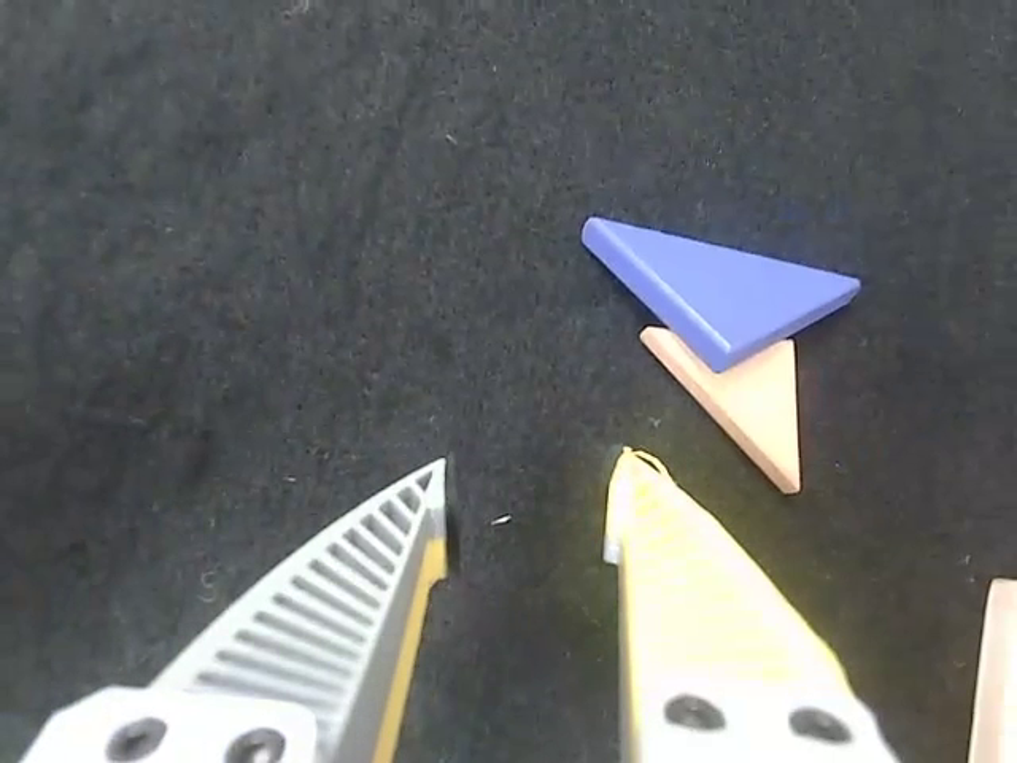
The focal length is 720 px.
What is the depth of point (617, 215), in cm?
17.8
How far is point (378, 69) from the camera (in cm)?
18.4
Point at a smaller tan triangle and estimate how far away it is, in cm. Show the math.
Pixel: (739, 406)
Endpoints: (712, 419), (794, 343)
Apparent size = √((794 − 712)² + (419 − 343)²) = 112 px
Physical size ≈ 2.7 cm
Distance = focal length × physical size ÷ apparent size = 720 × 2.7 ÷ 112 = 17.4 cm
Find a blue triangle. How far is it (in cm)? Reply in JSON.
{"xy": [723, 286], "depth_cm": 16.8}
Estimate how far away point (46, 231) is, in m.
0.171
